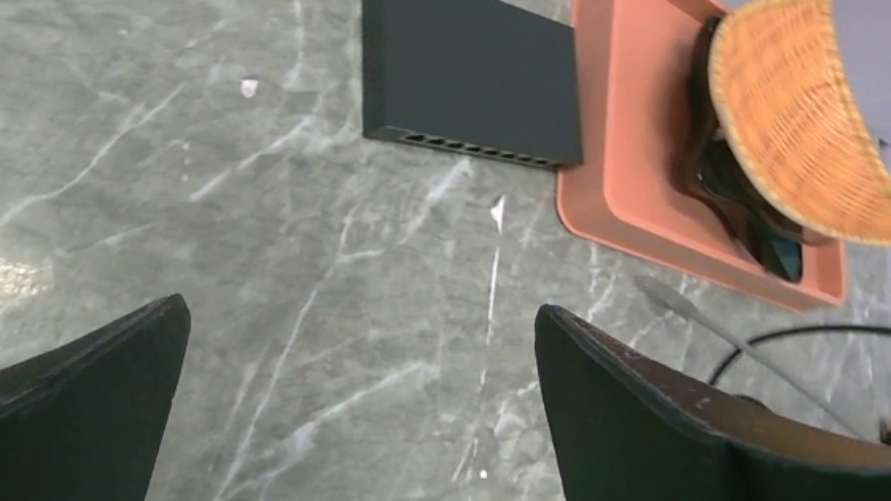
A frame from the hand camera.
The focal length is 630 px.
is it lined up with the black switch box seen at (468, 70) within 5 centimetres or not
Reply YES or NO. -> NO
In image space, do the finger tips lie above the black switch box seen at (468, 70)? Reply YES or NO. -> NO.
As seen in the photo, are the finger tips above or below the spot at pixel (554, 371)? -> The finger tips appear above the spot at pixel (554, 371) in the photo.
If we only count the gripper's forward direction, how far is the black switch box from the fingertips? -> The black switch box is 23.8 centimetres ahead.
